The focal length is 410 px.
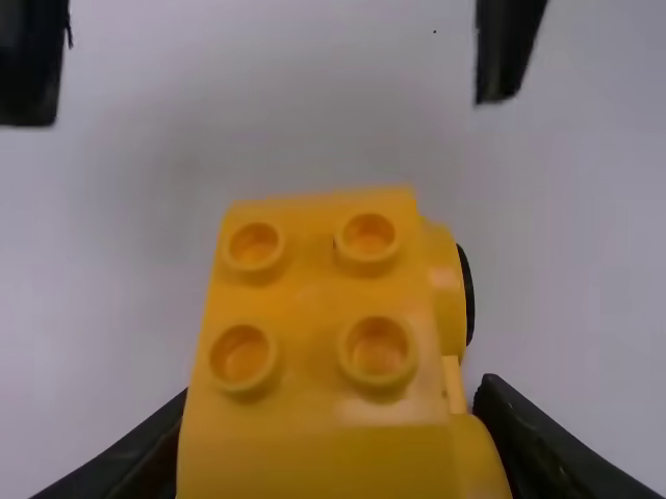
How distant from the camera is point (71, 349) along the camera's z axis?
0.390ft

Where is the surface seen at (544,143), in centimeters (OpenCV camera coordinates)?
(7.4, -4.0, 14.8)

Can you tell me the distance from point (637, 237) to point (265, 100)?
14.8 cm

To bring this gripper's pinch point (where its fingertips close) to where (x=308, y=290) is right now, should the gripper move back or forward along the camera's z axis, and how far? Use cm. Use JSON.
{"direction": "back", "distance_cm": 3.8}

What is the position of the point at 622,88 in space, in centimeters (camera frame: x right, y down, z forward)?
(11.2, -6.6, 16.1)

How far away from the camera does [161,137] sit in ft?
0.554

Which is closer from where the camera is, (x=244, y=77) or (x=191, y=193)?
(x=191, y=193)

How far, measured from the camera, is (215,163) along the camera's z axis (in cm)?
15.7

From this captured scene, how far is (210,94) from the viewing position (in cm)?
18.3

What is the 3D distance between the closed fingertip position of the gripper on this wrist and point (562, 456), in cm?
4.8

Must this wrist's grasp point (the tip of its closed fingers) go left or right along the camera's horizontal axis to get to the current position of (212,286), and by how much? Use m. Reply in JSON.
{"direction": "left", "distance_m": 0.019}

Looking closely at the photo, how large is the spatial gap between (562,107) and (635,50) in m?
0.053

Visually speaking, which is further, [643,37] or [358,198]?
[643,37]

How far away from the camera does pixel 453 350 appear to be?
8.1 centimetres

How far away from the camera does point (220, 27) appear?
216mm

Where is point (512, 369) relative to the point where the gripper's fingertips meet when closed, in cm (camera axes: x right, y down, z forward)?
(4.4, -0.4, 1.0)

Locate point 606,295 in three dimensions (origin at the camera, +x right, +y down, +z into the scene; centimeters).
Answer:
(7.5, 1.2, 11.4)

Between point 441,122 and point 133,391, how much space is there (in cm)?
14.0

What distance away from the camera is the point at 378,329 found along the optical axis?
0.052m

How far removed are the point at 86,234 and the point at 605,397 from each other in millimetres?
167

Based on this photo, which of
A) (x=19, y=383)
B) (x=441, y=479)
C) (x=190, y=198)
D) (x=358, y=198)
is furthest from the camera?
(x=190, y=198)

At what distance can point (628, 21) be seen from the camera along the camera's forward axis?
18.6 cm

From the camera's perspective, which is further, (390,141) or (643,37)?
(643,37)

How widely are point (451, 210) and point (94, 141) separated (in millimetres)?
150

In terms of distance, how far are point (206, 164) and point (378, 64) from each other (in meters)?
0.090

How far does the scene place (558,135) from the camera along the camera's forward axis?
15.0 cm

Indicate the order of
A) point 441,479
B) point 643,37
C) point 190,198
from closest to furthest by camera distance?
point 441,479, point 190,198, point 643,37
